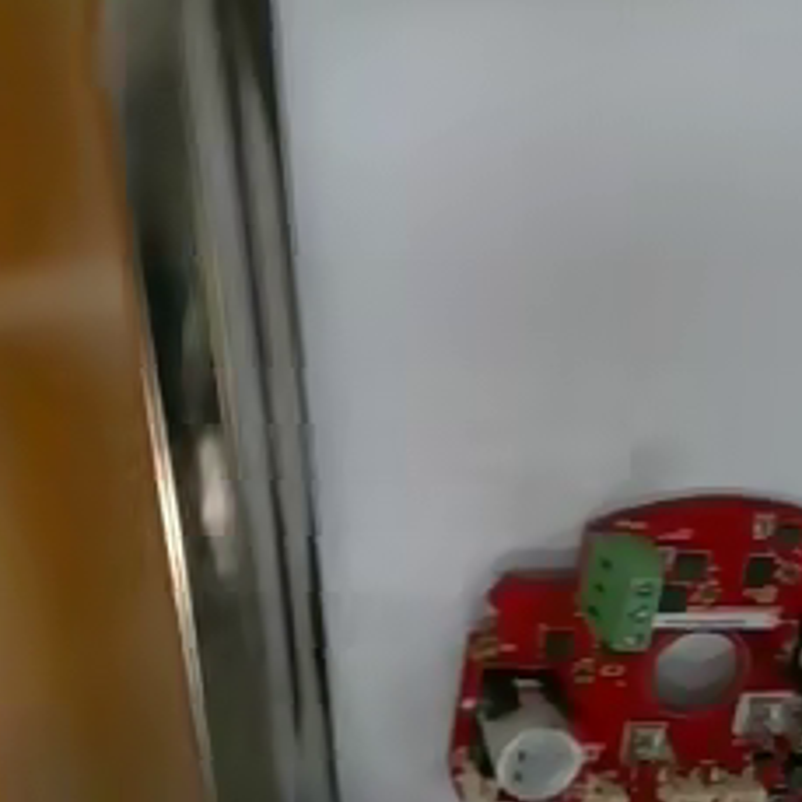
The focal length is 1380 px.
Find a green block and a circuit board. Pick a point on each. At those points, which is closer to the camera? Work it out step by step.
Green block: at (621, 579), depth ≈ 23.7 cm
Circuit board: at (674, 663), depth ≈ 26.3 cm
Depths: 23.7 < 26.3
Answer: green block
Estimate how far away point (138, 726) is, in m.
0.26
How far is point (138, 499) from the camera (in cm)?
23.7
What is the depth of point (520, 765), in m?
0.24
